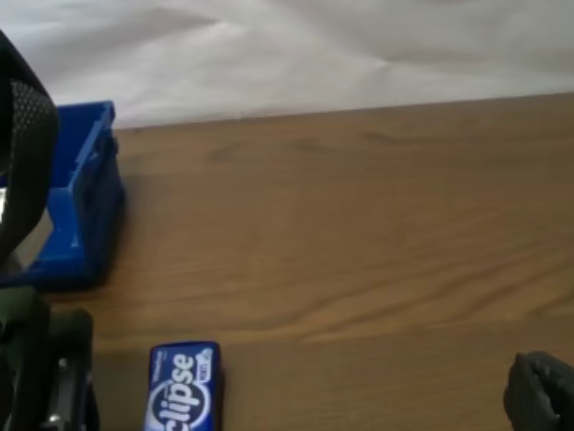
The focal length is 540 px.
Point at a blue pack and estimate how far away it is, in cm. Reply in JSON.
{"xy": [186, 379], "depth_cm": 26.6}
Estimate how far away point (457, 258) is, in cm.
38.5
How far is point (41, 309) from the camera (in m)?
0.204
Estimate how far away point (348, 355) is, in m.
0.314
